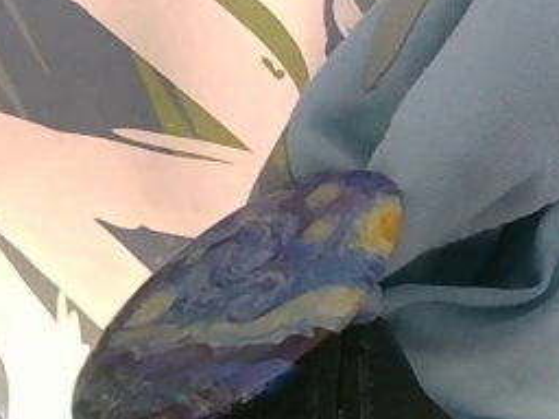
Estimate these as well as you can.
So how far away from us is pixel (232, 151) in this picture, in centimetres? Maybe 20 cm.
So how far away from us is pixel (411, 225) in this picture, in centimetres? Maybe 13 cm.
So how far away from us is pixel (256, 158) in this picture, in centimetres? Maybe 20 cm.
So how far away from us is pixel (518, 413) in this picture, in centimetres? Maybe 16 cm.
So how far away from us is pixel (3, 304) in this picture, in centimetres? Maybe 23 cm.
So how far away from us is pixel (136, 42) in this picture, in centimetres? Maybe 20 cm.
